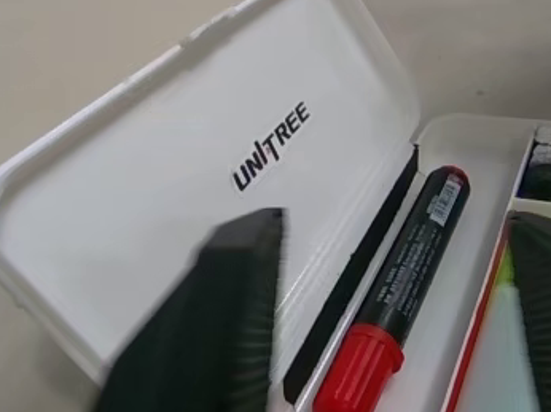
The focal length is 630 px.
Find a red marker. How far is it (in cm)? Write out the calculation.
Location: (371, 357)
Edge pixels: (370, 291), (416, 314)
Size in pixels = √((416 - 370)² + (314 - 291)²) = 51 px
Actual size ≈ 1.7 cm
Distance = focal length · actual size / size in pixels = 630 · 1.7 / 51 = 21.0 cm
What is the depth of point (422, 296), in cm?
22.4
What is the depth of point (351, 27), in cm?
27.3
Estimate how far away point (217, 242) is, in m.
0.085
